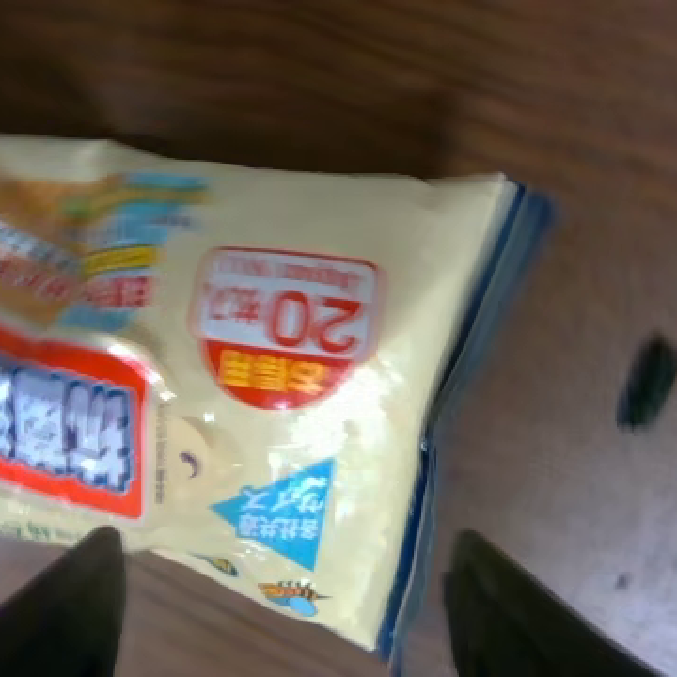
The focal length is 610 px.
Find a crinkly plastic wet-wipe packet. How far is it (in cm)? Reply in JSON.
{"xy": [164, 337], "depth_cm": 12.7}
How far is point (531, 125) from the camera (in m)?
0.138
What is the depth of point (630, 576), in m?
0.158
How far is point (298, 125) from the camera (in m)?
0.155
